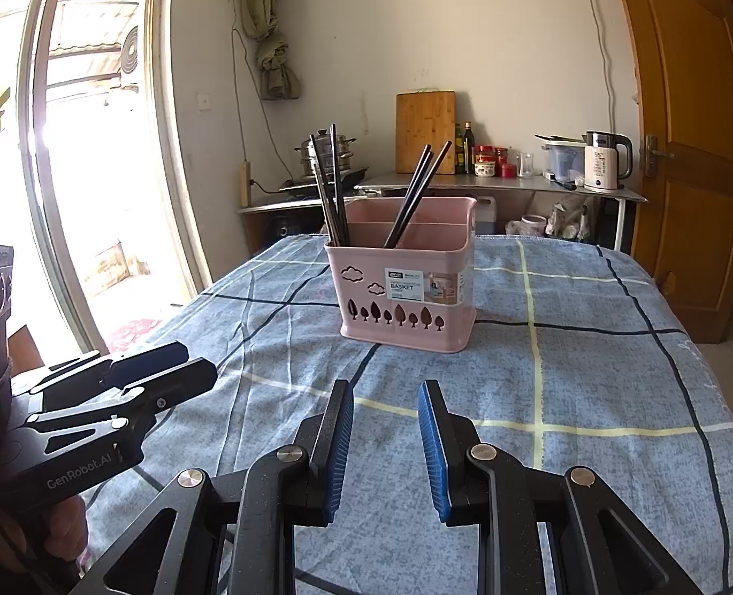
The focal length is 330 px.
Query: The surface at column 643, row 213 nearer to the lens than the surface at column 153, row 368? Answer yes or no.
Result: No.
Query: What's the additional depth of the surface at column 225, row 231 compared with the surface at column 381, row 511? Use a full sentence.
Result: Measured from the camera, the surface at column 225, row 231 sits behind the surface at column 381, row 511 by 1302 mm.
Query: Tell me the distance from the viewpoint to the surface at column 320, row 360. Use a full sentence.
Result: Seen from the camera, the surface at column 320, row 360 lies at a depth of 337 mm.
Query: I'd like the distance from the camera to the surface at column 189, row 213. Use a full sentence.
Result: Relative to the camera, the surface at column 189, row 213 sits at a depth of 1306 mm.
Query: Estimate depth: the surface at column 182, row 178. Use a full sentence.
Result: The distance from the camera to the surface at column 182, row 178 is 1232 mm.
